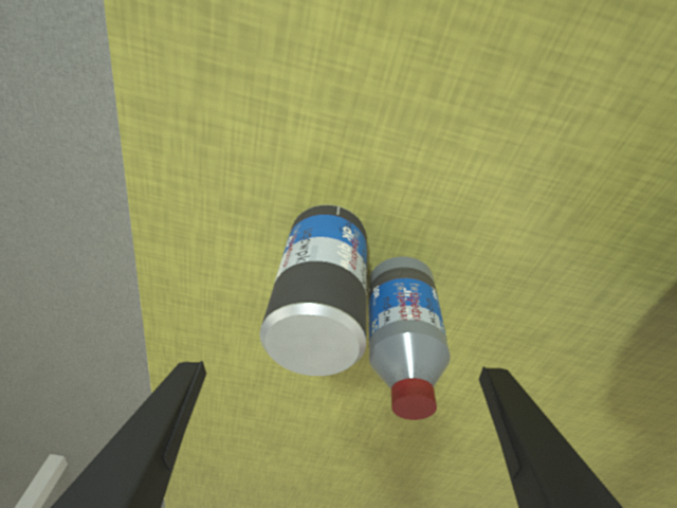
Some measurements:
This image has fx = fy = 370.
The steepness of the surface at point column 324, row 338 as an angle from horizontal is 0°.
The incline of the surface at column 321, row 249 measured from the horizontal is 90°.
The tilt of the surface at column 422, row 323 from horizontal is 90°.
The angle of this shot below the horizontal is 53°.
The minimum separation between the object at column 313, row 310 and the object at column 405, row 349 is 2cm.
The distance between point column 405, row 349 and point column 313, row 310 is 9cm.
